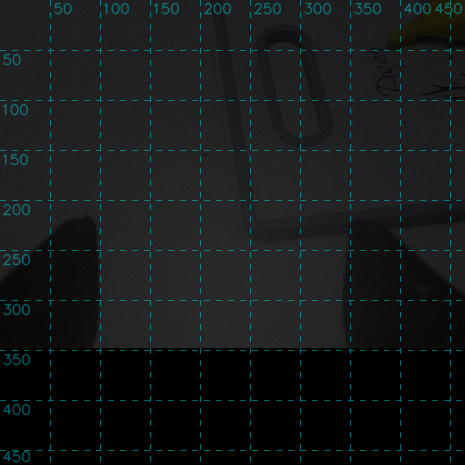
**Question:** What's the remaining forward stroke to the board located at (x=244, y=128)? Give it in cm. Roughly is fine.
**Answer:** ~29cm

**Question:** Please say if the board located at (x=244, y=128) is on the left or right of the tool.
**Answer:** right

